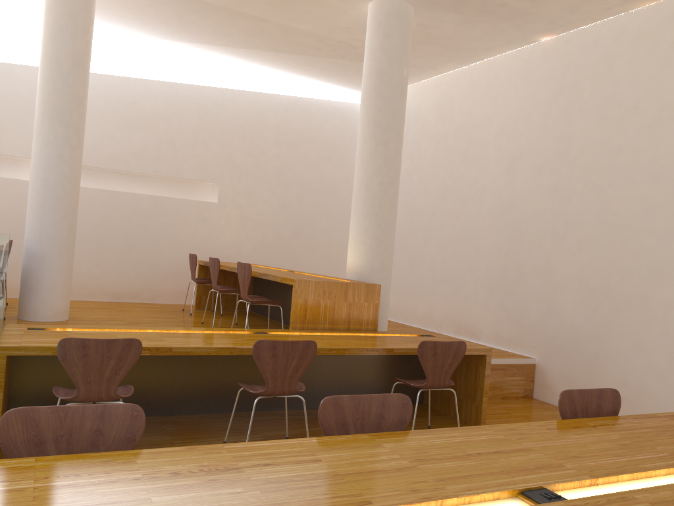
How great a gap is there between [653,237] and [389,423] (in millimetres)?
3413

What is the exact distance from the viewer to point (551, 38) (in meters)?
5.69

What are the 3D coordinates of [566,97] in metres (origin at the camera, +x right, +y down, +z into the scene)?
(2.15, -1.45, 5.47)

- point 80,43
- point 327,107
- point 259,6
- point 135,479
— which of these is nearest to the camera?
point 135,479

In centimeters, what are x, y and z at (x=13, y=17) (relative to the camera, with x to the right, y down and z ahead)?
(-374, -272, 674)

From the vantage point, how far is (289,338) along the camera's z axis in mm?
3929

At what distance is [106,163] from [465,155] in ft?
14.3

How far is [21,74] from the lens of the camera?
6767mm

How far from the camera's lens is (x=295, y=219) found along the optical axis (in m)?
8.36

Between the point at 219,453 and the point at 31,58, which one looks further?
the point at 31,58

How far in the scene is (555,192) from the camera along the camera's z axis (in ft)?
18.0

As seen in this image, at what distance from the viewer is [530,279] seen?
18.7ft

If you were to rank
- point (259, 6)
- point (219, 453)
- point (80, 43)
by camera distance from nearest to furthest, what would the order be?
point (219, 453)
point (80, 43)
point (259, 6)

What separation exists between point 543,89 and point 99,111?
5143mm

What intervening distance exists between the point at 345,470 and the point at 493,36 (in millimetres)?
5294

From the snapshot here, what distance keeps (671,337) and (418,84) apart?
182 inches

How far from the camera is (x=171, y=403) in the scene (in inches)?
158

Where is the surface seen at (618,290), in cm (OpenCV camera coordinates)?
(232, 31, 482)

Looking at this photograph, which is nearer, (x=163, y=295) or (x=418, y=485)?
(x=418, y=485)

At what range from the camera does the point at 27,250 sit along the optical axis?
207 inches

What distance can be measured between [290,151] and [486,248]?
332 cm

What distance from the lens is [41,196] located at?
5.23 meters
